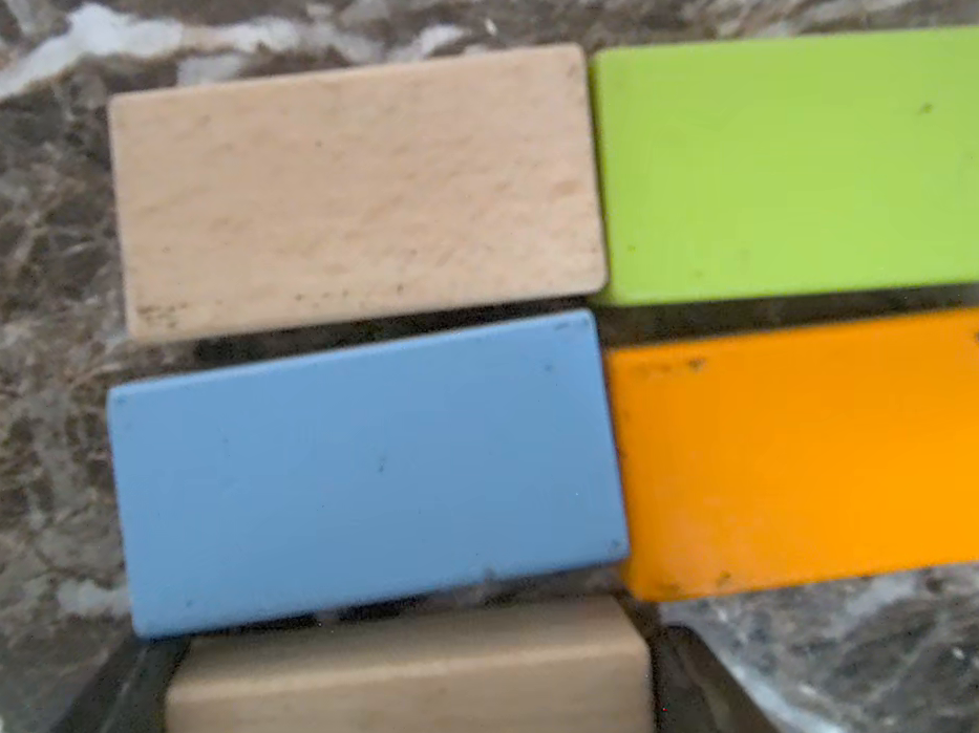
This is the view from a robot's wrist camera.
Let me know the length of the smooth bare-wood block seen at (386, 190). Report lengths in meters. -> About 0.06 m.
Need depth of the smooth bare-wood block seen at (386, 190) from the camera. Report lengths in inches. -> About 3 in.
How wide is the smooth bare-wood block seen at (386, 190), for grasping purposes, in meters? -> Approximately 0.03 m.
